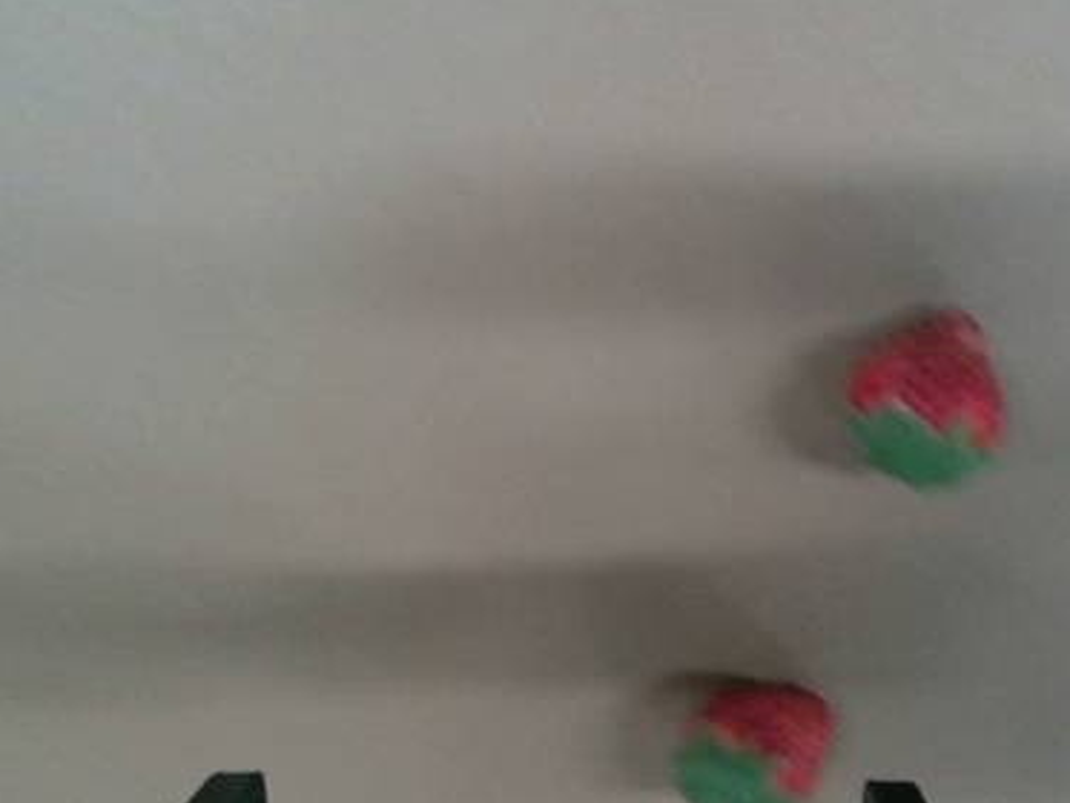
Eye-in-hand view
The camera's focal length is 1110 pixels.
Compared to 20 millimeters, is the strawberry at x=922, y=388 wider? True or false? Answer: true
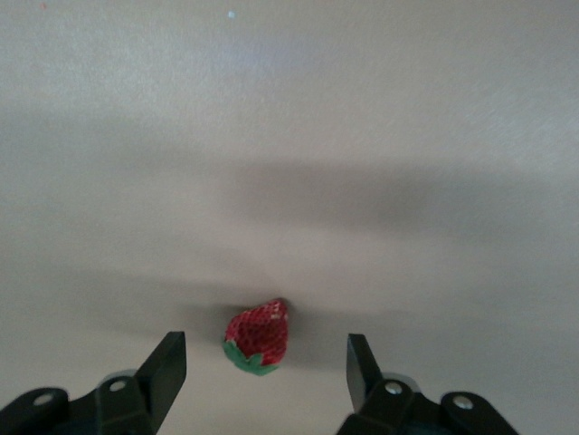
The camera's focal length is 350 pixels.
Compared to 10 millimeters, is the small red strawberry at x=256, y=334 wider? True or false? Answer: true
